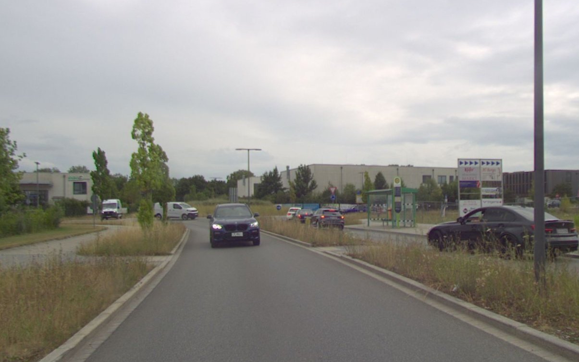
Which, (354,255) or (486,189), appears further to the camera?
(486,189)

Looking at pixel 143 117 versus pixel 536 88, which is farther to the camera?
pixel 143 117

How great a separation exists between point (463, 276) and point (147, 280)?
6.16m

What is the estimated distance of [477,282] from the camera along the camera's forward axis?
21.2ft

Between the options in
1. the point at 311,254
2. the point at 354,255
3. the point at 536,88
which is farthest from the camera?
the point at 311,254

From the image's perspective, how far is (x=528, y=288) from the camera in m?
5.88

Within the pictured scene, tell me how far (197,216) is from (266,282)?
52.0 m

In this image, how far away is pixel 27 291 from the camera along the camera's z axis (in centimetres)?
809

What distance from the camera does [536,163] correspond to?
642cm

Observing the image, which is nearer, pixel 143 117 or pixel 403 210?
pixel 143 117

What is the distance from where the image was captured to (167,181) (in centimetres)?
3511

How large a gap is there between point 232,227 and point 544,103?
1392 cm

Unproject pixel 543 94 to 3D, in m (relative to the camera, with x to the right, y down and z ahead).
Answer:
(3.52, -1.16, 6.42)

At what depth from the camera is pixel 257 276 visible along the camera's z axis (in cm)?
1048

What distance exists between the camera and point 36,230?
31537 millimetres

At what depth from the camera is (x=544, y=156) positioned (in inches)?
254

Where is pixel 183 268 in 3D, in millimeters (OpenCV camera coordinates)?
(-2720, 2217, 12649)

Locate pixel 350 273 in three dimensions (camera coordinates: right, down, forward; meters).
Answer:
(1.31, 1.94, 10.16)

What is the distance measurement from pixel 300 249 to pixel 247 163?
3138cm

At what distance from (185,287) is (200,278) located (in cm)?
89

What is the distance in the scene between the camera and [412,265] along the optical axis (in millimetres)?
9465

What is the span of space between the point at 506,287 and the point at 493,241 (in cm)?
265

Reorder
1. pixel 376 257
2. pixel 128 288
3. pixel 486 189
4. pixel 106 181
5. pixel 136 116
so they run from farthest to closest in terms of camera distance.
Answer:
pixel 106 181
pixel 136 116
pixel 486 189
pixel 376 257
pixel 128 288
